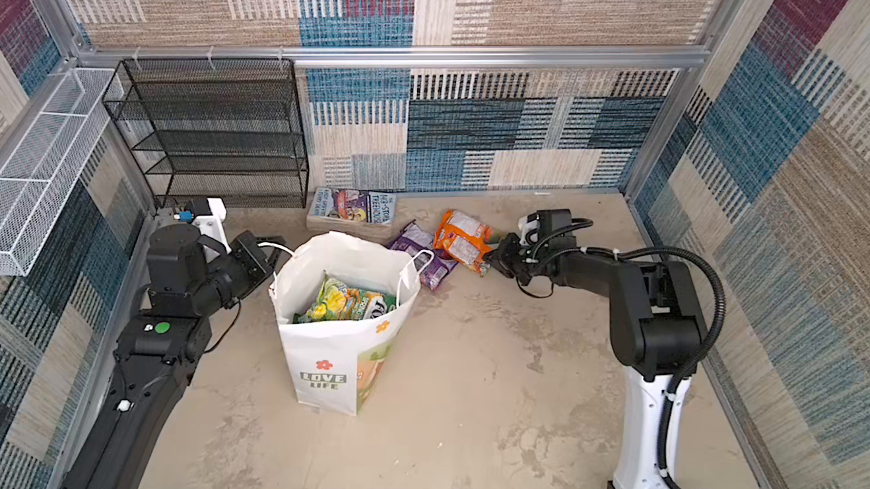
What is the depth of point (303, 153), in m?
1.136
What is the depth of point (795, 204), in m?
0.794
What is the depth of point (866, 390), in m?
0.684
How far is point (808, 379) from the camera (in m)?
0.776
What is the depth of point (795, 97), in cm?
78.8
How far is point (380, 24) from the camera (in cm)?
94.7
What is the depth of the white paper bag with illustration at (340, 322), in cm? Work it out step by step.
Real span ≈ 29.0 cm
Edge pixels: (319, 405), (361, 240)
Span in pixels = √((361 - 319)² + (405 - 240)²) = 170 px
Focal length ≈ 500 px
Depth = focal length × real span / span in pixels = 500 × 29.0 / 170 = 85.3 cm
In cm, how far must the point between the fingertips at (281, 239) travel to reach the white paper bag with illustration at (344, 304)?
16.6
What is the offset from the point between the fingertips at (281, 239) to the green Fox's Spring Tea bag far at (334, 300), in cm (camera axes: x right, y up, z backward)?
7.4, -10.2, -8.3
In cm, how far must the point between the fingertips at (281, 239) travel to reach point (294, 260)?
4.4
